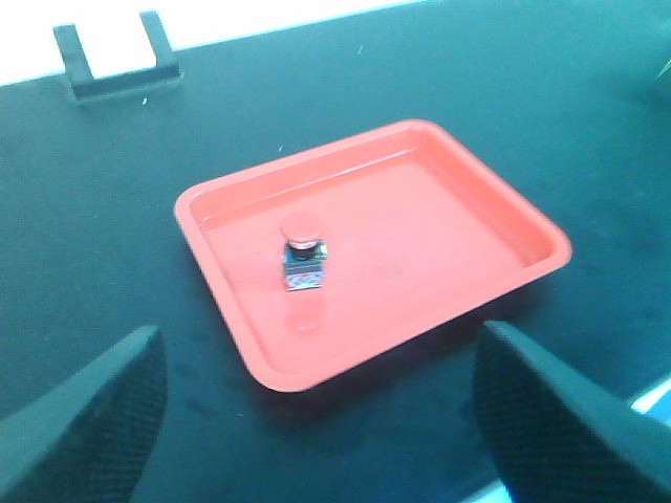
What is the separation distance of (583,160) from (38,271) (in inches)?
24.83

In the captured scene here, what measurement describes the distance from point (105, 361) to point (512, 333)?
0.082 metres

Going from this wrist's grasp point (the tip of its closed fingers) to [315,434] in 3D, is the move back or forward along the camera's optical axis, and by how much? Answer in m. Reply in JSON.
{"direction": "forward", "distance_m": 0.280}

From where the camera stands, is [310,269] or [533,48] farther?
[533,48]

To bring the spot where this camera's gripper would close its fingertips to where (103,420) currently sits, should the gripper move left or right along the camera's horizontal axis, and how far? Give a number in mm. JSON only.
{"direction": "left", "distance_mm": 34}

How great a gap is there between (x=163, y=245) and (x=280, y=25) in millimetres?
519

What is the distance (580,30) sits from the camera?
36.21 inches

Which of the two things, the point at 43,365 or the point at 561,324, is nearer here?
the point at 43,365

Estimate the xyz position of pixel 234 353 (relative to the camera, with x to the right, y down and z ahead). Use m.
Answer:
(-0.080, 0.106, 0.447)

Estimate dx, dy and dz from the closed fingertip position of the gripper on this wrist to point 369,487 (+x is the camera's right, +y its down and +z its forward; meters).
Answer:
(0.029, 0.155, 0.255)

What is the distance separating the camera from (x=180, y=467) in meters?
0.381

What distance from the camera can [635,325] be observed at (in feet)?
1.585

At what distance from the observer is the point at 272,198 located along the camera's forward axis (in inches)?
23.01

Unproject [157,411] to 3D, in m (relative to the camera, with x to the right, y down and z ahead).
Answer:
(-0.034, 0.037, 0.106)

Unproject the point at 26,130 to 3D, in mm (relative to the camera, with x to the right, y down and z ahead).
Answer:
(-386, -128, 670)

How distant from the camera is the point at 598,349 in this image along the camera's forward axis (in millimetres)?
464

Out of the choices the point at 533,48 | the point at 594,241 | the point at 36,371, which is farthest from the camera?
the point at 533,48

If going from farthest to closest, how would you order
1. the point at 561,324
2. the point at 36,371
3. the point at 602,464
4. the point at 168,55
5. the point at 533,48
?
the point at 533,48
the point at 168,55
the point at 561,324
the point at 36,371
the point at 602,464

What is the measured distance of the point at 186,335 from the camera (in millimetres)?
460

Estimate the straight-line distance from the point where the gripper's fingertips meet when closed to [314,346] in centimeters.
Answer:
34.0

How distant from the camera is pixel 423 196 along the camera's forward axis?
59.6cm

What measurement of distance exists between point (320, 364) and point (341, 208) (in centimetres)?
19.6

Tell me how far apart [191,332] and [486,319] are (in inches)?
10.53

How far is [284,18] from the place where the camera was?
0.889 meters

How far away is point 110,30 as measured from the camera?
2.417ft

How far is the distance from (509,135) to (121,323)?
522 millimetres

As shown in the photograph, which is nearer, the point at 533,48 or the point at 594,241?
the point at 594,241
